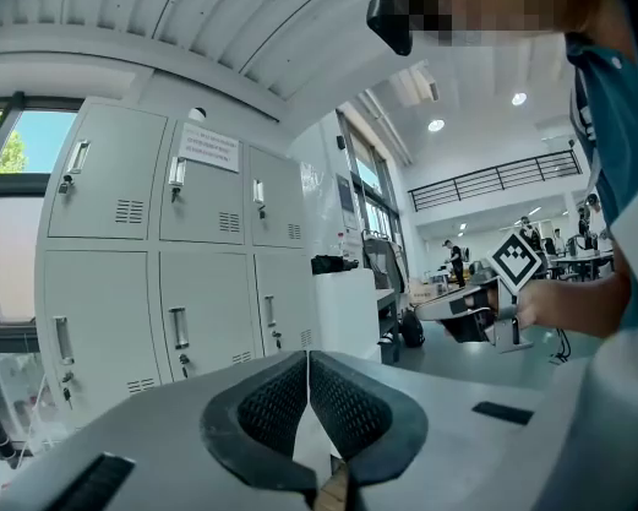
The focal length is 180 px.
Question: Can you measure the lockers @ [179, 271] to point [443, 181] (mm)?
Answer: 7345 millimetres

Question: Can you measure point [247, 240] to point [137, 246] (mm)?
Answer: 344 millimetres

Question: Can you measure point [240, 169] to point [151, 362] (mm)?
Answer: 690 millimetres

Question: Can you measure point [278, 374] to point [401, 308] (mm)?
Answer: 2640 millimetres

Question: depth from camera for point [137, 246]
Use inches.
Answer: 13.6 inches

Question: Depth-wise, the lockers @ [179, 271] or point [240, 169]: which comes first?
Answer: the lockers @ [179, 271]

